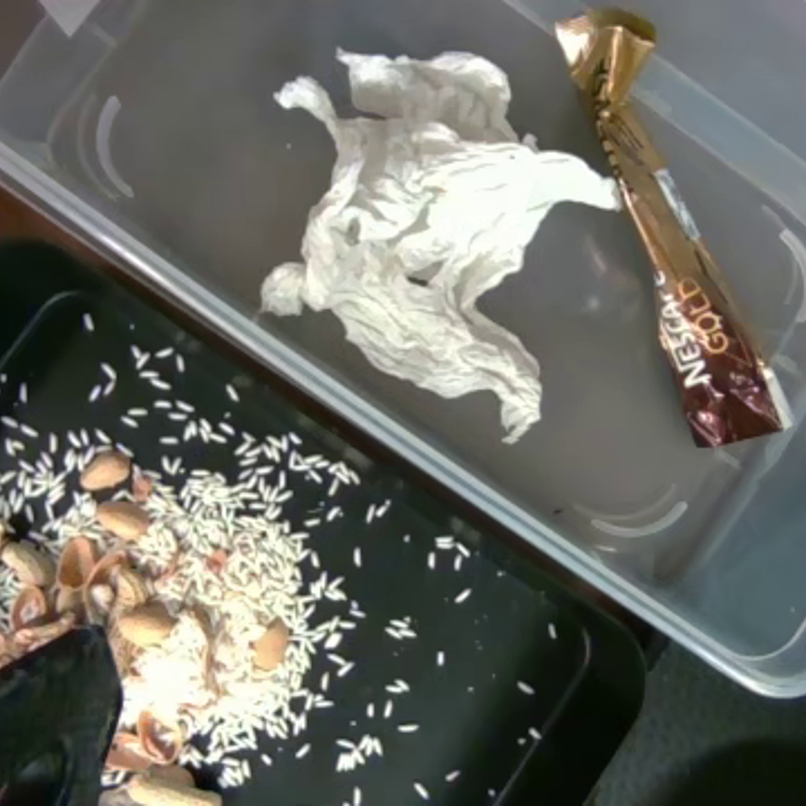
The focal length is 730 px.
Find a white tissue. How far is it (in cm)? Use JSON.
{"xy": [426, 216], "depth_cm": 24.6}
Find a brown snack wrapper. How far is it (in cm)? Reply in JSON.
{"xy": [735, 406], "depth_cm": 27.1}
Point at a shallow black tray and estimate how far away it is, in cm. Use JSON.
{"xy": [5, 332], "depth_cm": 26.7}
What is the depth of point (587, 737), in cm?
28.3
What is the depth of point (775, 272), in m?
0.302
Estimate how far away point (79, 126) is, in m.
0.274
